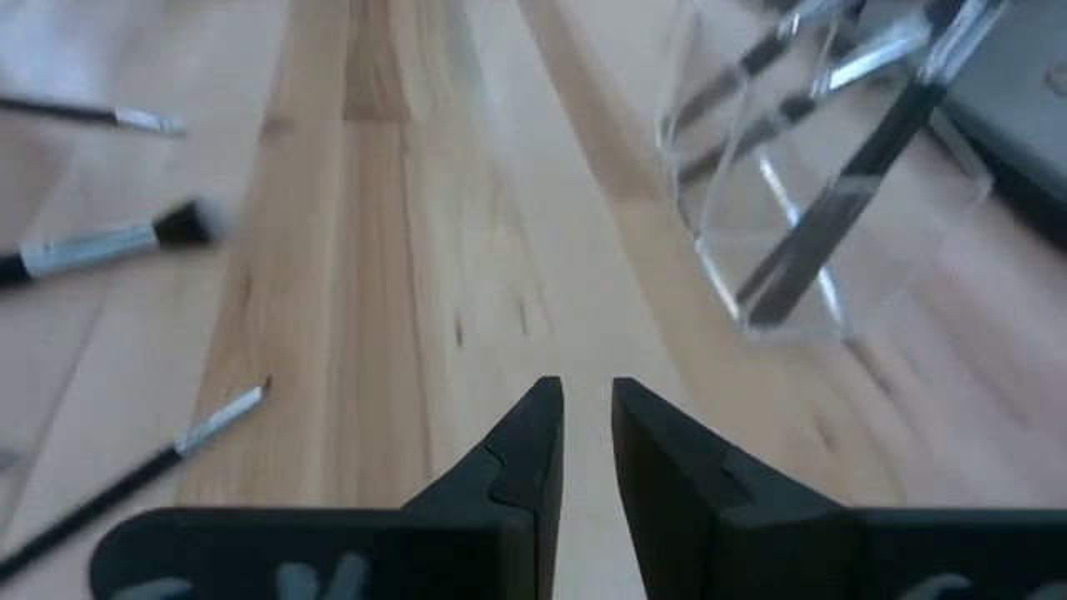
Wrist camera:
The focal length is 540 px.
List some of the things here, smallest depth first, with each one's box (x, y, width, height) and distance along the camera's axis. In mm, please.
black makeup brush: [737, 0, 273, 327]; 218 mm
black makeup brush: [0, 198, 225, 90]; 231 mm
clear acrylic holder: [657, 7, 335, 333]; 278 mm
black makeup brush: [0, 95, 185, 40]; 292 mm

